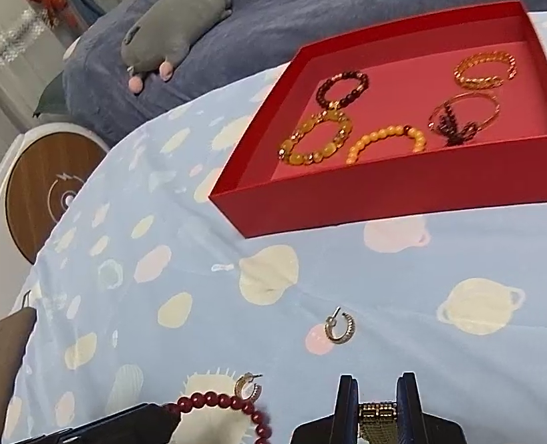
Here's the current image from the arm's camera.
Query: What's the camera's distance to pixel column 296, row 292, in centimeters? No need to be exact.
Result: 26 centimeters
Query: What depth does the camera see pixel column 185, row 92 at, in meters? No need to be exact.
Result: 1.15 meters
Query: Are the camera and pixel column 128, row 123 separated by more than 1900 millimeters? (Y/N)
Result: N
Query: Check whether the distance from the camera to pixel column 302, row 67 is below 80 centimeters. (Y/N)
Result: Y
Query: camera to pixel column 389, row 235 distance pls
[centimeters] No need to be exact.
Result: 25 centimeters
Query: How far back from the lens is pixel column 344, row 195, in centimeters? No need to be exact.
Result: 26 centimeters
